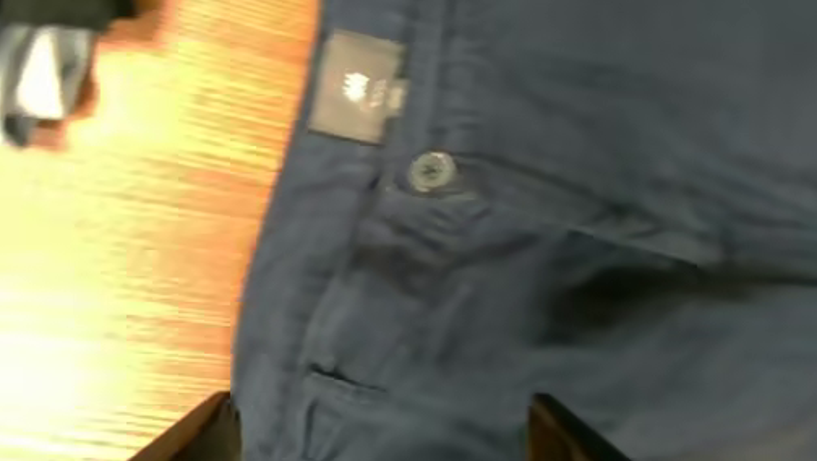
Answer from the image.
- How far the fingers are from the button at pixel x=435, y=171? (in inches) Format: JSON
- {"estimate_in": 6.1}
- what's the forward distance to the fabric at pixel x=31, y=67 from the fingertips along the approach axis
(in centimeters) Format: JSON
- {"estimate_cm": 12.0}
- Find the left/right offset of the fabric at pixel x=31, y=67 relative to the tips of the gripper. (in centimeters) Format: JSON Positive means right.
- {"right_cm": -12.5}
